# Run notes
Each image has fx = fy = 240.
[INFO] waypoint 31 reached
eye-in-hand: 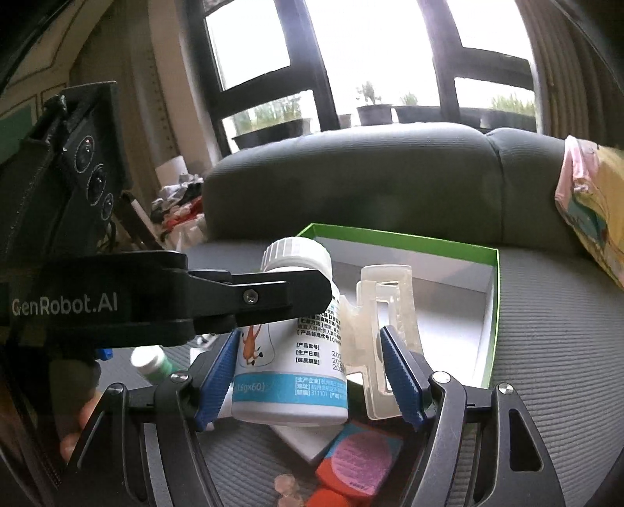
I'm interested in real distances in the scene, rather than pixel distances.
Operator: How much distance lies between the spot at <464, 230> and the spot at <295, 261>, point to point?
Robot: 41.2 centimeters
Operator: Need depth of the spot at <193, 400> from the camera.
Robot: 6.4 centimeters
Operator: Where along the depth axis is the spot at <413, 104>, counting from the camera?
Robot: 87.3 centimeters
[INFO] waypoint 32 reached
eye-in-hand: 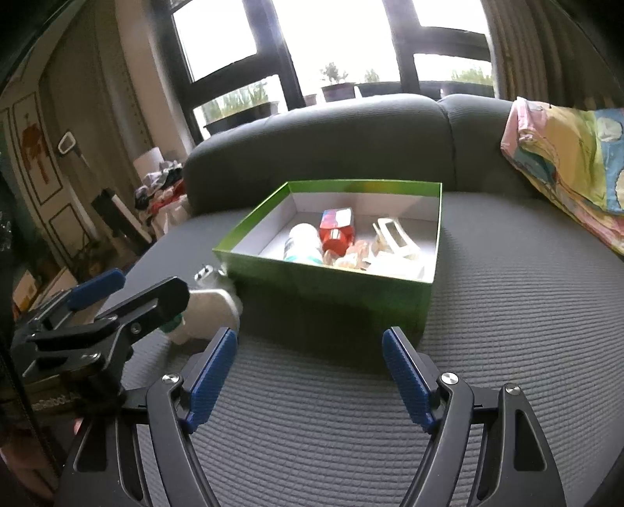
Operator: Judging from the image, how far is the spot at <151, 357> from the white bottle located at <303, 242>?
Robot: 27.1 centimeters
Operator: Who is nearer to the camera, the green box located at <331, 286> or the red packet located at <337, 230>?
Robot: The green box
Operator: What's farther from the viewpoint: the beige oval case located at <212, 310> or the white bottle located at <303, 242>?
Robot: The white bottle
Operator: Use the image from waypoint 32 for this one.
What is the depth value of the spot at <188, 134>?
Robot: 116.4 centimeters
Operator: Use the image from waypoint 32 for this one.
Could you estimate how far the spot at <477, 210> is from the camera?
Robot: 34.8 centimeters
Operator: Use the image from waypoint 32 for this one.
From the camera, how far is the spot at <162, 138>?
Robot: 110.1 centimeters
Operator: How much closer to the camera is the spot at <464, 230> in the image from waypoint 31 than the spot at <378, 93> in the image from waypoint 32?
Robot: 55.6 centimeters
